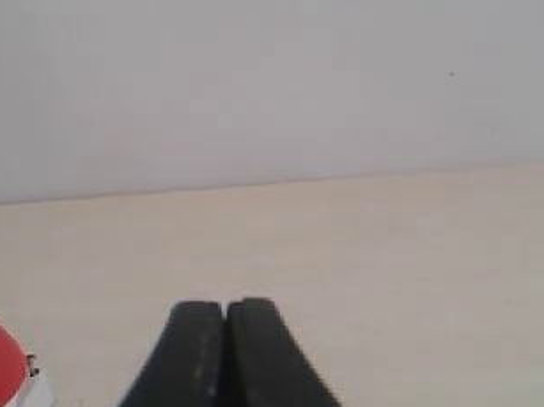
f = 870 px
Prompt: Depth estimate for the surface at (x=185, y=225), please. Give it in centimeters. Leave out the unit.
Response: 65.7

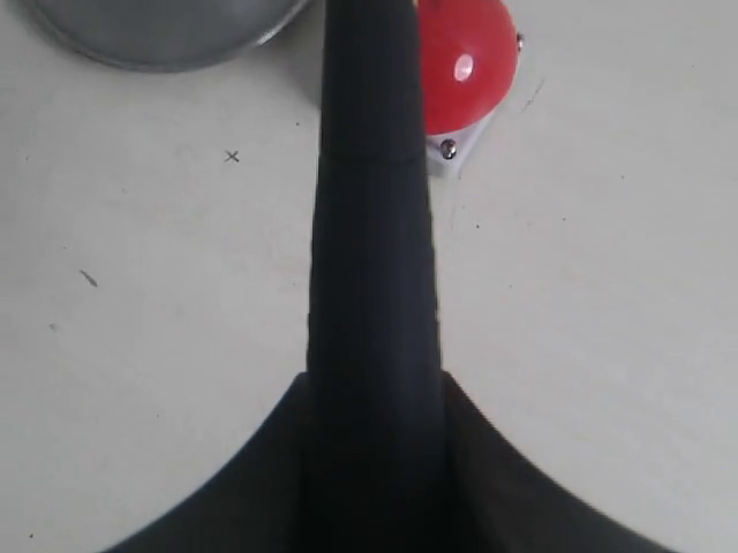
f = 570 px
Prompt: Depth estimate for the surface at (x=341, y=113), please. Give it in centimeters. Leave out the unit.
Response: 9.8

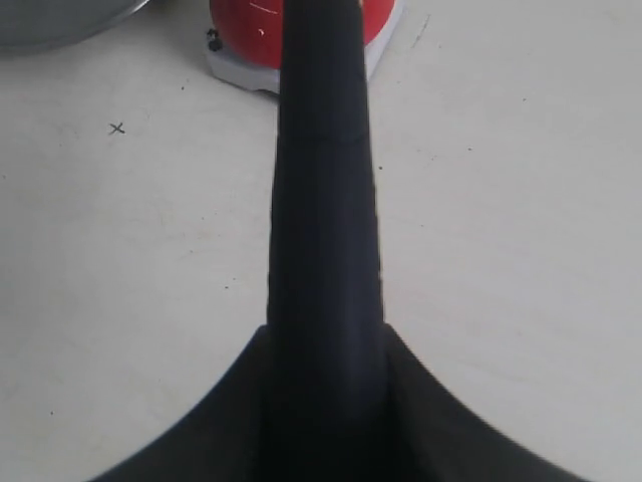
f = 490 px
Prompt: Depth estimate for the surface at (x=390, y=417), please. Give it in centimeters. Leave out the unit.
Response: 7.8

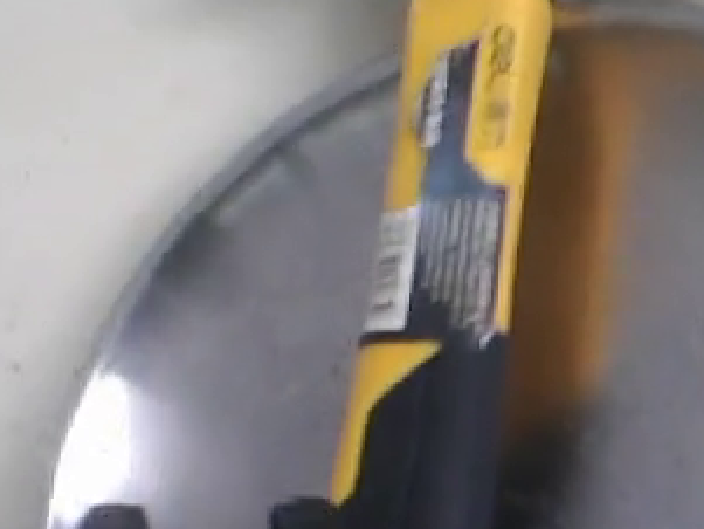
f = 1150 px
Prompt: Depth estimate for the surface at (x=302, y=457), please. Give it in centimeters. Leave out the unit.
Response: 23.6

